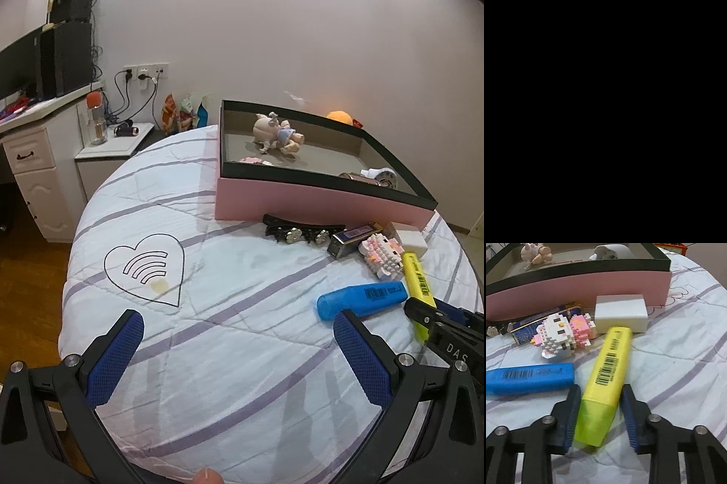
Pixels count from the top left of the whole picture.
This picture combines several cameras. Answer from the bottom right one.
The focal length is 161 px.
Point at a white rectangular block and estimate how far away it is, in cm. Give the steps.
Pixel: (621, 313)
Endpoints: (594, 314), (647, 313)
Size in pixels = sqrt((647 - 594)^2 + (314 - 313)^2) = 53 px
Physical size ≈ 5.0 cm
Depth = focal length * physical size / size in pixels = 161 * 5.0 / 53 = 15.2 cm
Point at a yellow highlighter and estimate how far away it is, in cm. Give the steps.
Pixel: (605, 377)
Endpoints: (587, 384), (621, 392)
Size in pixels = sqrt((621 - 587)^2 + (392 - 384)^2) = 35 px
Physical size ≈ 2.5 cm
Depth = focal length * physical size / size in pixels = 161 * 2.5 / 35 = 11.5 cm
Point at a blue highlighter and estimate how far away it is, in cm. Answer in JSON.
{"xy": [524, 378], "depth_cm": 11.9}
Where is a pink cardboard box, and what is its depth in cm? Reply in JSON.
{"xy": [563, 291], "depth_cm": 15.9}
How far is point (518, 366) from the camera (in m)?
0.13
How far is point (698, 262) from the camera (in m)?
1.04
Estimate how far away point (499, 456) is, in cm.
4.8
